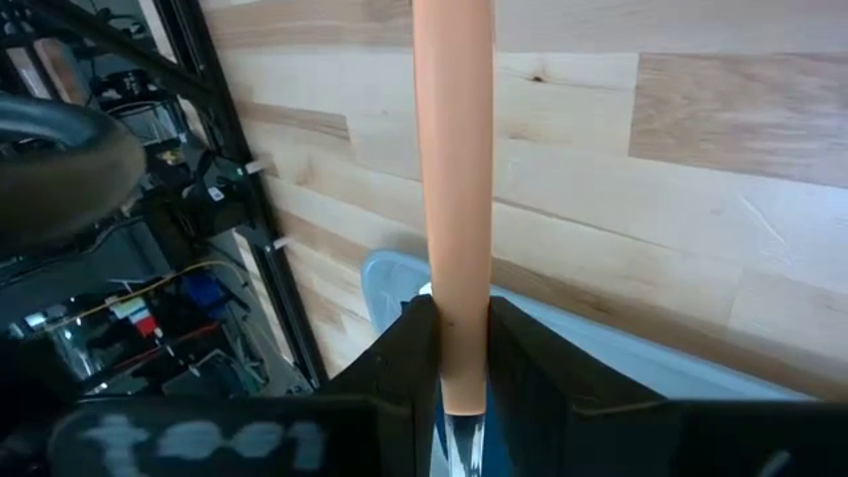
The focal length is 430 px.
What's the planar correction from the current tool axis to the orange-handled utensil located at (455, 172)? 5mm to the left and 40mm up should do it.
